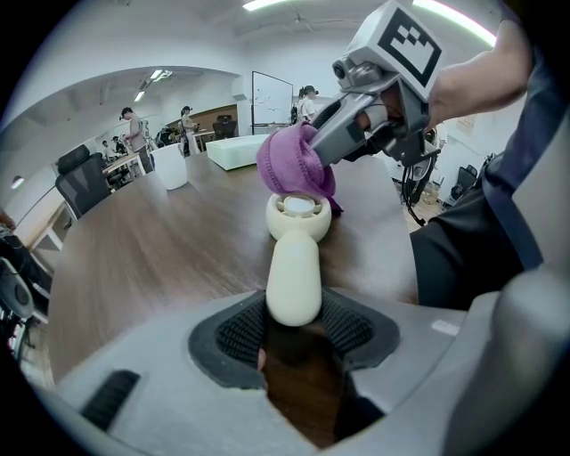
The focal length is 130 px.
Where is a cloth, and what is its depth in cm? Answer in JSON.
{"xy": [294, 165], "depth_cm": 11.5}
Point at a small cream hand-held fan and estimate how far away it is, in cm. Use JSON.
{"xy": [296, 240], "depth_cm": 10.7}
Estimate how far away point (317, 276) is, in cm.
9.6
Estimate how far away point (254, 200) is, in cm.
21.7
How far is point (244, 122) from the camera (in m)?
2.920
